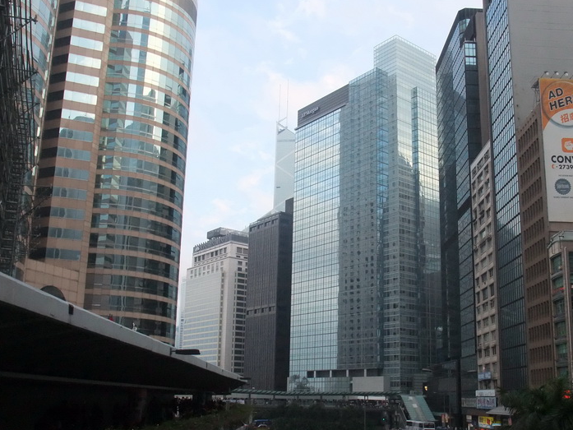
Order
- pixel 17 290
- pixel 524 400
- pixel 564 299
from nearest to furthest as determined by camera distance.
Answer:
pixel 17 290 < pixel 524 400 < pixel 564 299

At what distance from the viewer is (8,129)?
38.6 metres

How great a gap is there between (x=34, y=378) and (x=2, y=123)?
845 inches

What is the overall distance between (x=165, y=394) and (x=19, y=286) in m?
35.2

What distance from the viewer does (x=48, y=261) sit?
255 ft

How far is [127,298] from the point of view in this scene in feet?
261

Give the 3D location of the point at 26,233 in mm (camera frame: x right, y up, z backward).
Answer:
(-24260, -1847, -63430)

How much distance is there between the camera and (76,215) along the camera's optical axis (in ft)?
261

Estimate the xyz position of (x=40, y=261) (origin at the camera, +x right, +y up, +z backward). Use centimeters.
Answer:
(-2778, -531, -7649)

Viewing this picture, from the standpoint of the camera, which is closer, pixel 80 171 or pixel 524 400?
pixel 524 400

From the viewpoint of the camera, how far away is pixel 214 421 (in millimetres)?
33985

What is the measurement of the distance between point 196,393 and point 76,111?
42243mm

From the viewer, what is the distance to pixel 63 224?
259 ft

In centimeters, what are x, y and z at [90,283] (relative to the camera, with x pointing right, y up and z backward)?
(-2295, -811, -7880)

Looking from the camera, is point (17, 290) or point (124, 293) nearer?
point (17, 290)

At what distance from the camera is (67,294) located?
74.1 m

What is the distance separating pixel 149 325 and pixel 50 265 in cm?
1459

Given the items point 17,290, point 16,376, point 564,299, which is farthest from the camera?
point 564,299

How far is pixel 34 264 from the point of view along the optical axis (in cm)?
6706

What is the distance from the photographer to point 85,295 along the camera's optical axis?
7846 centimetres

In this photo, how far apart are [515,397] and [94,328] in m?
22.4

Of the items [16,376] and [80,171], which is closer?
[16,376]

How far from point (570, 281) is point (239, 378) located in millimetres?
41877
